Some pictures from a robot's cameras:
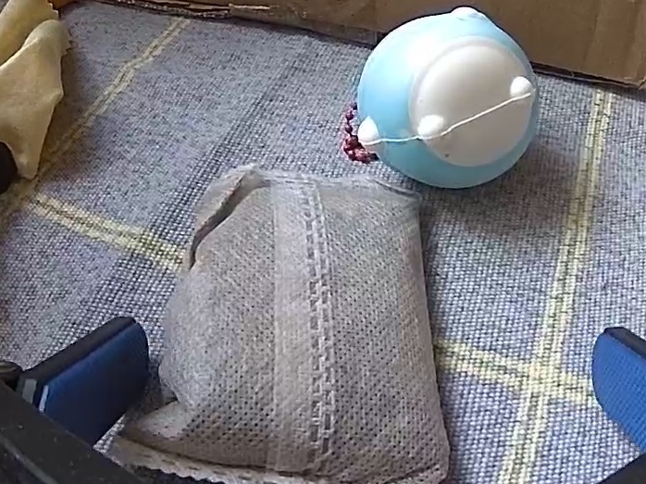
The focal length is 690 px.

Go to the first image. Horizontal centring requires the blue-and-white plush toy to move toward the left.
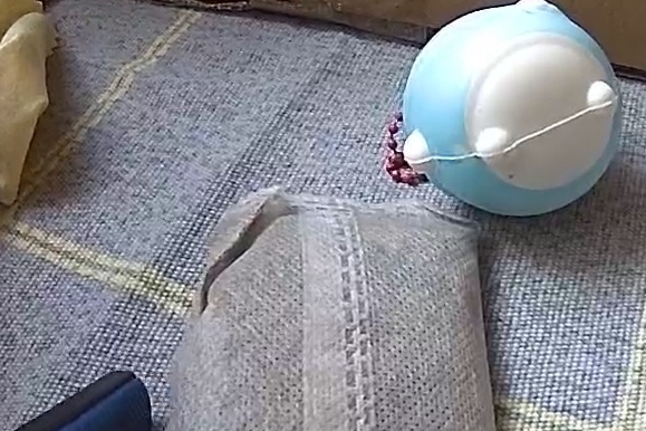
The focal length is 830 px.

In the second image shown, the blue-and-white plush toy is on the right.
